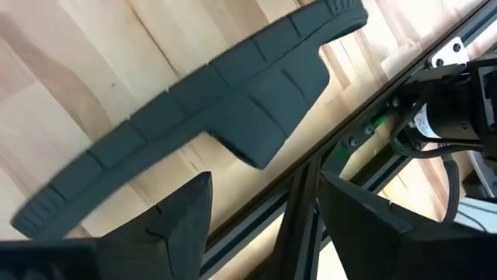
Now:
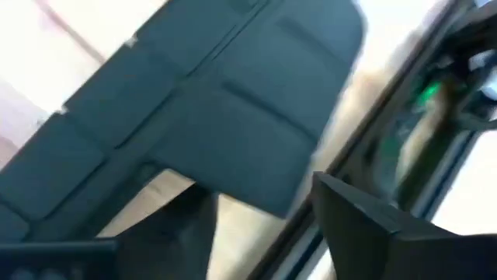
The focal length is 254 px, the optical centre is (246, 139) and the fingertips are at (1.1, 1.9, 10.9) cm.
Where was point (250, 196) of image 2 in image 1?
[247, 153]
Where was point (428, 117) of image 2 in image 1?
[375, 139]
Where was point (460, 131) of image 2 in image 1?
[395, 154]
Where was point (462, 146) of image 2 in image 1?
[393, 164]
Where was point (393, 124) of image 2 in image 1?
[347, 139]
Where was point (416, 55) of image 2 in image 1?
[380, 93]
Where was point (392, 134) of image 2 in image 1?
[345, 145]
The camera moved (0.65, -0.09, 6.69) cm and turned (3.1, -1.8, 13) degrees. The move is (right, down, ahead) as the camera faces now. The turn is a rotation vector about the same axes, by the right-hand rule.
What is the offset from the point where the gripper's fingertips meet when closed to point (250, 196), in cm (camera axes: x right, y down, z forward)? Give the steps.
In image 1: (247, 153)
Lens distortion: small
With the camera's turn undone = (247, 153) rotated by (-3.1, 1.8, -13) degrees = (260, 165)
Parallax in y = 165 - 196 = -31 px
Pixels from centre = 165 - 139 = 26 px
Depth = (focal length × move down - pixels from centre × move ahead) / parallax = (254 × (-0.09) - 26 × 6.69) / (-31) = (-22.86 - 173.94) / (-31) = -196.8 / (-31) = 6.3 cm
Right of the camera = (x - centre x) × depth / focal length = (250 - 246) × 6.3 / 254 = 0.1 cm
Down from the camera = (y - centre y) × depth / focal length = (196 - 139) × 6.3 / 254 = 1.4 cm
Offset = (right, down, depth) - fingertips = (0.1, 1.4, 6.3) - (1.1, 1.9, 10.9) = (-1.0, -0.5, -4.6) cm
Between the fingers? no
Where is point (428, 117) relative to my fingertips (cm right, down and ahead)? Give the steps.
In image 1: (375, 139)
Lens distortion: small
With the camera's turn undone = (375, 139) rotated by (-3.1, 1.8, -13) degrees = (383, 122)
Parallax in x = 383 - 428 = -45 px
Pixels from centre = 383 - 246 = 137 px
Depth = (focal length × move right - pixels from centre × move ahead) / parallax = (254 × 0.65 - 137 × 6.69) / (-45) = (165.1 - 916.53) / (-45) = -751.43 / (-45) = 16.7 cm
Right of the camera = (x - centre x) × depth / focal length = (428 - 246) × 16.7 / 254 = 12.0 cm
Down from the camera = (y - centre y) × depth / focal length = (117 - 139) × 16.7 / 254 = -1.4 cm
Offset = (right, down, depth) - fingertips = (12.0, -1.4, 16.7) - (1.1, 1.9, 10.9) = (10.9, -3.3, 5.8) cm
Between the fingers? no
